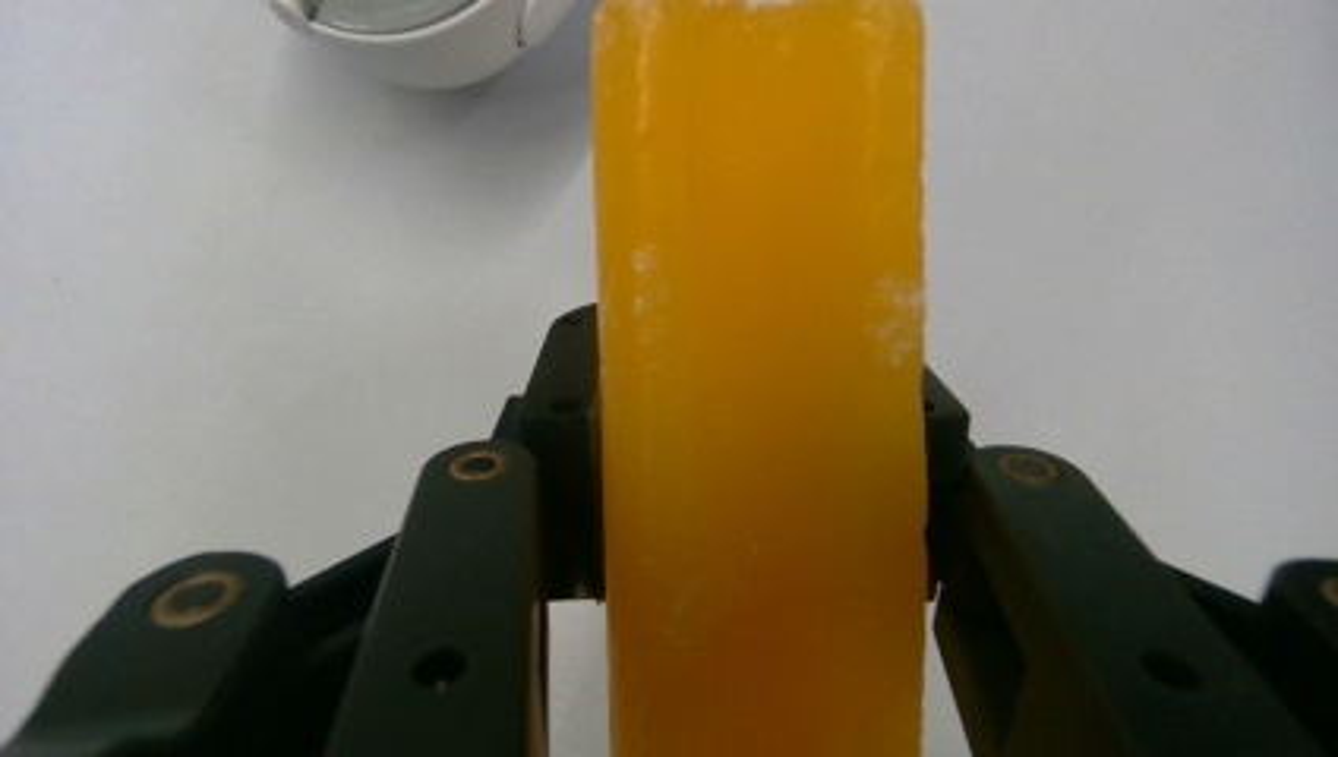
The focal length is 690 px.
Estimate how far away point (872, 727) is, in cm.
7.6
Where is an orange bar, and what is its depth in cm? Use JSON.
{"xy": [758, 96], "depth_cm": 6.9}
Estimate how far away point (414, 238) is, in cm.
19.3
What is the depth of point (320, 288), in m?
0.191
